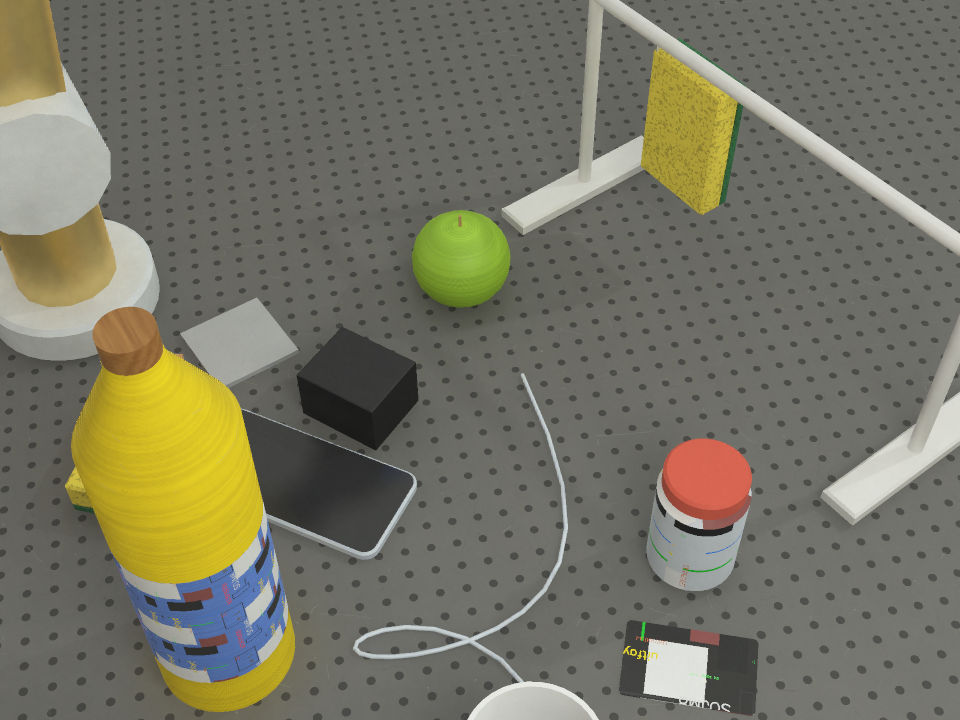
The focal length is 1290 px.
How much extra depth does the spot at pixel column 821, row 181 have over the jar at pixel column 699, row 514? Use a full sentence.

Measured from the camera, the spot at pixel column 821, row 181 sits behind the jar at pixel column 699, row 514 by 0.338 m.

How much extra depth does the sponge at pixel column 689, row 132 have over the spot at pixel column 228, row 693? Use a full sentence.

Measured from the camera, the sponge at pixel column 689, row 132 sits behind the spot at pixel column 228, row 693 by 0.170 m.

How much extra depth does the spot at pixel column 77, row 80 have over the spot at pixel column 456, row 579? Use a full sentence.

Measured from the camera, the spot at pixel column 77, row 80 sits behind the spot at pixel column 456, row 579 by 0.366 m.

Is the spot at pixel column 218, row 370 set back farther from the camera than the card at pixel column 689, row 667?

yes

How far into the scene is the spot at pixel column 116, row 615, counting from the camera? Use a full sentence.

In camera coordinates, the spot at pixel column 116, row 615 has a depth of 0.862 m.

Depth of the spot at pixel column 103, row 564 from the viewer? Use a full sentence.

The range from the camera to the spot at pixel column 103, row 564 is 0.888 m.

